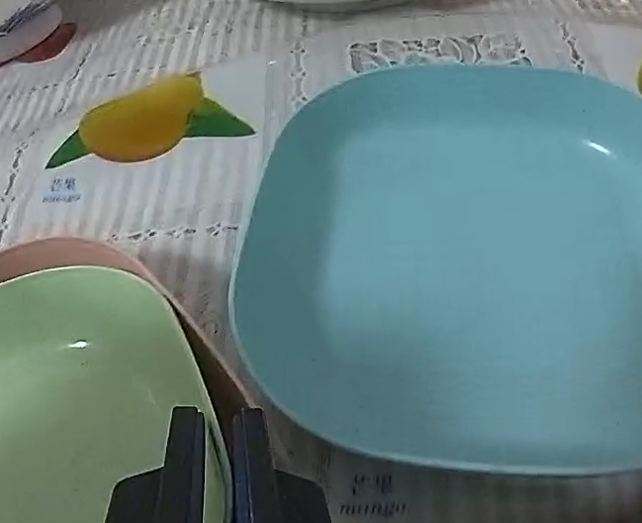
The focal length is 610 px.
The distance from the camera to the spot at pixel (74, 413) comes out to 15.0 cm.
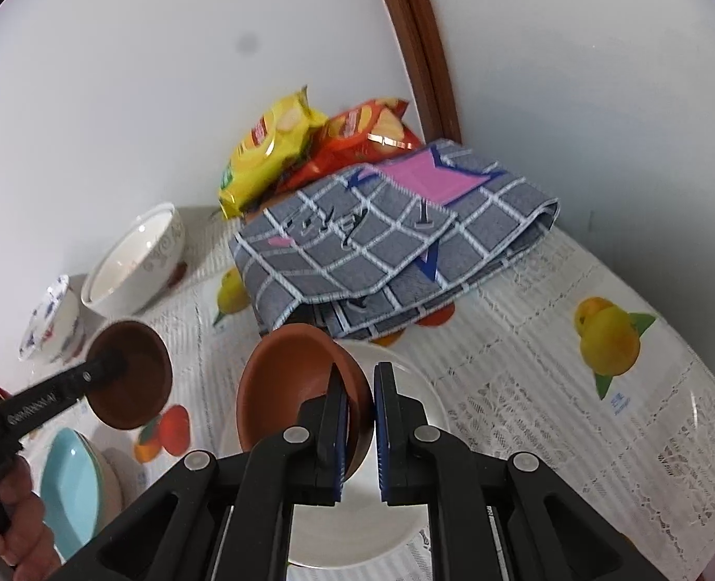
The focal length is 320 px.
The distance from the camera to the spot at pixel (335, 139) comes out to 36.1 cm.
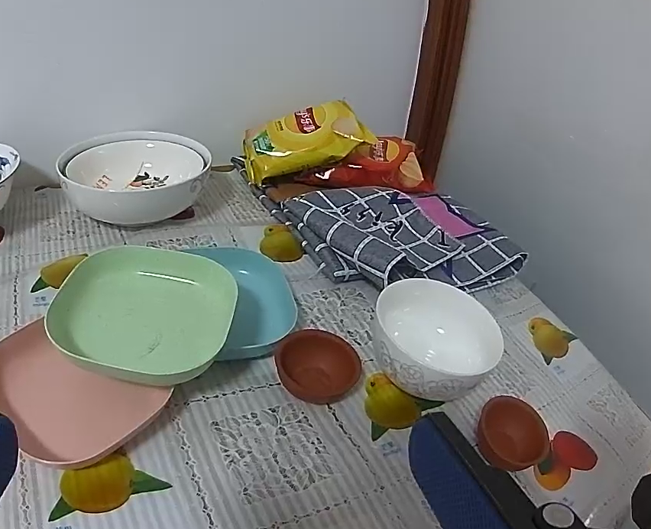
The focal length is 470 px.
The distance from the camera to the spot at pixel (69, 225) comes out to 50.2 cm.
